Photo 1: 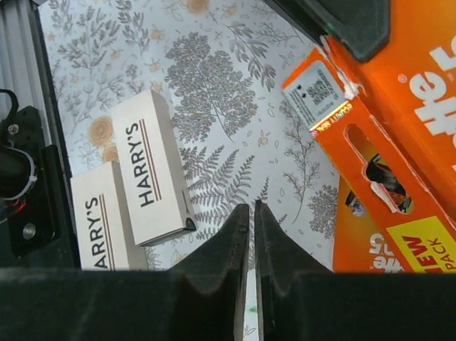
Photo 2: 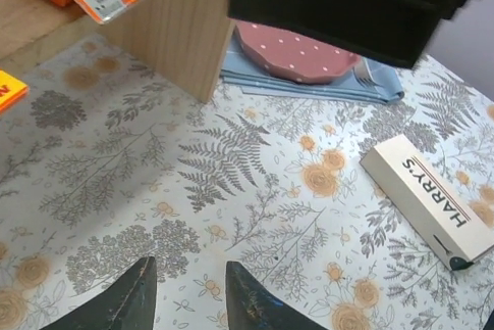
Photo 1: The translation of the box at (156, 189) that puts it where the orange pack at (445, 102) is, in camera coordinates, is 15.8 centimetres to the right, 4.3 centimetres up and 25.9 centimetres back.
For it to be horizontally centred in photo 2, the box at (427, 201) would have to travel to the left.
